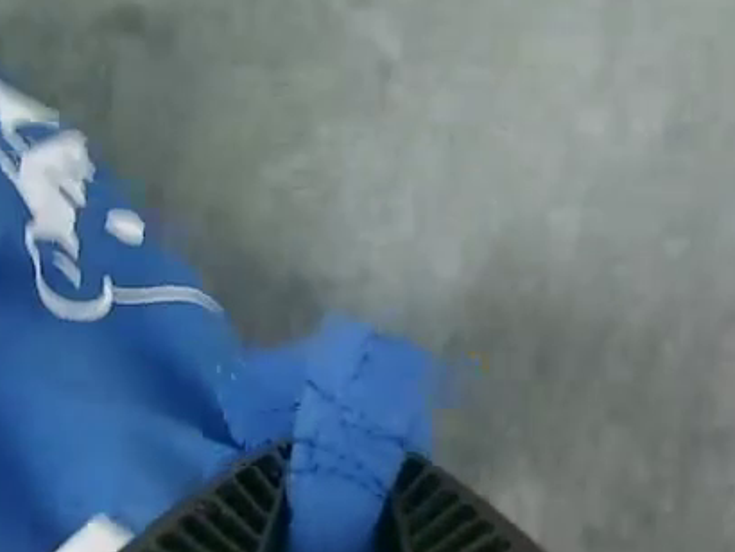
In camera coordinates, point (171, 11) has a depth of 30 centimeters.
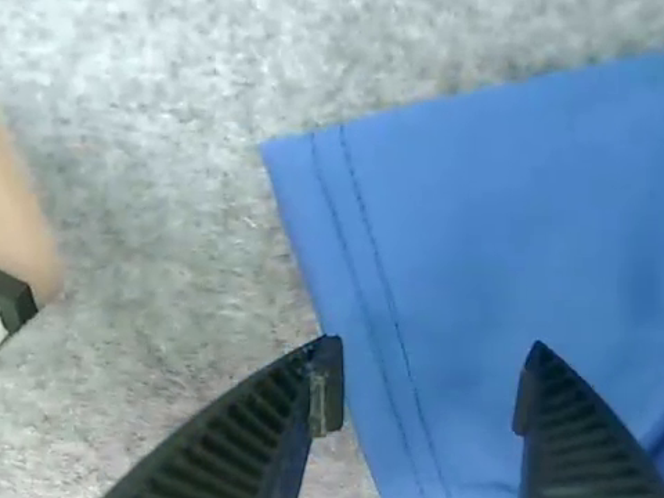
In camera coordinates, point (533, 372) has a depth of 11 centimeters.
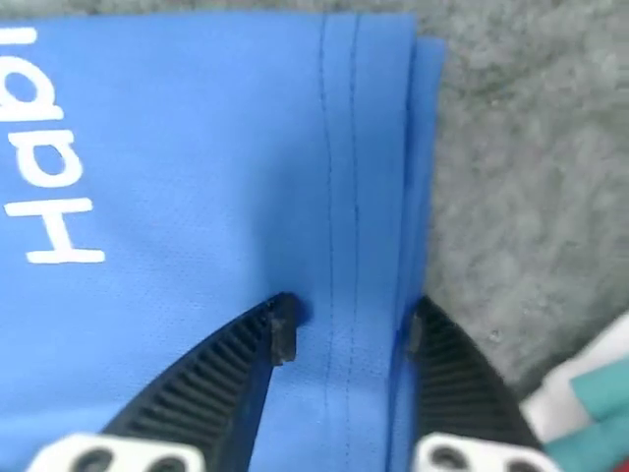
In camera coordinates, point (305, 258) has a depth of 12 centimeters.
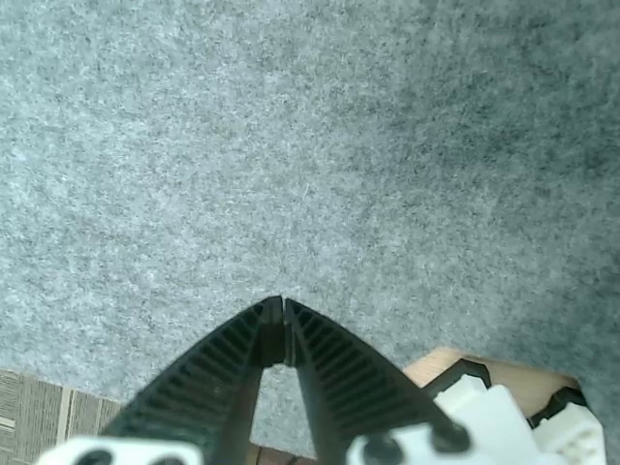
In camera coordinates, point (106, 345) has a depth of 24 centimeters.
